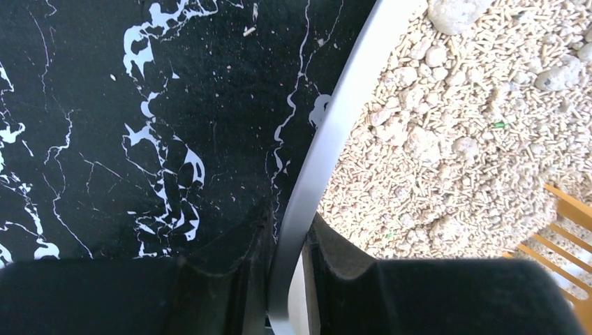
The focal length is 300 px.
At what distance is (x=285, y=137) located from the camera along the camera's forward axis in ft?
0.617

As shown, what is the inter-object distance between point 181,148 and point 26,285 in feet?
0.546

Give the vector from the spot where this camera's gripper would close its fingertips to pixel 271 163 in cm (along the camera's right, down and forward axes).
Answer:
(-1.0, -2.2, 4.8)

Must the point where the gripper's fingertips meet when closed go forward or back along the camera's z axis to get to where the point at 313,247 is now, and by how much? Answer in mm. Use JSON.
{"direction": "back", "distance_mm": 62}

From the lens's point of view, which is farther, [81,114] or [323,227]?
[81,114]

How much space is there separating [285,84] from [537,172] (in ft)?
0.623

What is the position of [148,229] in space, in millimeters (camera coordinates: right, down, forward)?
(-107, 44, 225)

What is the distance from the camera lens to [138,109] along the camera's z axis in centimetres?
17.9

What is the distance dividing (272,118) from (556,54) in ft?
0.579

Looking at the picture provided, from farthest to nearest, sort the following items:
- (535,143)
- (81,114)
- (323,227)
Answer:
(535,143) > (81,114) > (323,227)

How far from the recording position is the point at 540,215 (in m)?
0.222

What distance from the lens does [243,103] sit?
177 mm

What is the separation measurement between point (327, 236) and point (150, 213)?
167mm

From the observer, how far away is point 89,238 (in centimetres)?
23.0

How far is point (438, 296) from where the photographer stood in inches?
1.24

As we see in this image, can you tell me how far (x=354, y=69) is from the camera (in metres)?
0.084

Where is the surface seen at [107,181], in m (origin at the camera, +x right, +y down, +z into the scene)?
(-0.125, 0.008, 0.204)

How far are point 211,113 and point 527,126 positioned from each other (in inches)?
8.16

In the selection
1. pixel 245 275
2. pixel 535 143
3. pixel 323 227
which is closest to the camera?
pixel 245 275

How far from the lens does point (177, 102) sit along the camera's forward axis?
17.7cm

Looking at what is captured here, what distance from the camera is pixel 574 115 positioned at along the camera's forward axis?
196mm

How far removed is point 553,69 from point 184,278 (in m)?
0.242

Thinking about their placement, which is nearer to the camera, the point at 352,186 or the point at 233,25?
the point at 233,25

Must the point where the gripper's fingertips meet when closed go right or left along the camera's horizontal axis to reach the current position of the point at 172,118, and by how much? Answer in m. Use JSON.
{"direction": "left", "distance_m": 0.069}

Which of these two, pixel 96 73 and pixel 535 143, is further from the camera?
pixel 535 143

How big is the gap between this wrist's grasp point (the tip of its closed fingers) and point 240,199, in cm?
7.0

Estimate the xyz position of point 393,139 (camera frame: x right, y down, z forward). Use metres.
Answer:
(0.066, -0.020, 0.193)
